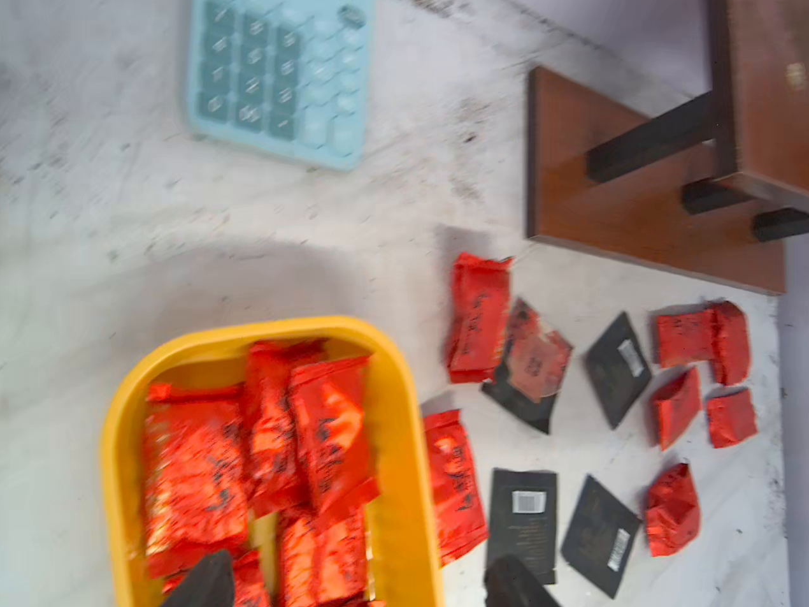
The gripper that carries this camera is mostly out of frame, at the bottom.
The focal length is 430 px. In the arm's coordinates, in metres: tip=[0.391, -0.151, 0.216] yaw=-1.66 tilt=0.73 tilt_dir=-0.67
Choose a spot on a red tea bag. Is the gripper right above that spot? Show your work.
Red tea bag: at (327, 385)
Going straight down, the gripper lands at: (234, 466)
Error right in the picture ~ 0.046 m
Error up in the picture ~ 0.043 m
Picture right, in the arm's axes = (cos(yaw), sin(yaw)) = (cos(-1.66), sin(-1.66)) = (-0.089, -0.996)
Picture up, in the arm's axes = (-sin(yaw), cos(yaw)) = (0.996, -0.089)
Move = error right * picture right + error up * picture up = 0.046 * (-0.089, -0.996) + 0.043 * (0.996, -0.089) = (0.039, -0.050) m
Target = tip + move = (0.391, -0.151) + (0.039, -0.050) = (0.430, -0.201) m
Distance to move = sqrt(0.039**2 + (-0.050)**2) = 0.063 m
Lined up (within 0.02 m)? 0.063 >= 0.02, so no
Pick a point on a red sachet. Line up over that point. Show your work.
Red sachet: at (454, 481)
Going straight down, the gripper lands at: (234, 466)
Error right in the picture ~ 0.165 m
Error up in the picture ~ -0.023 m
Picture right, in the arm's axes = (cos(yaw), sin(yaw)) = (cos(-1.66), sin(-1.66)) = (-0.089, -0.996)
Picture up, in the arm's axes = (-sin(yaw), cos(yaw)) = (0.996, -0.089)
Move = error right * picture right + error up * picture up = 0.165 * (-0.089, -0.996) + (-0.023) * (0.996, -0.089) = (-0.038, -0.162) m
Target = tip + move = (0.391, -0.151) + (-0.038, -0.162) = (0.353, -0.313) m
Distance to move = sqrt((-0.038)**2 + (-0.162)**2) = 0.166 m
Lined up before moving (within 0.02 m)? 0.166 >= 0.02, so no
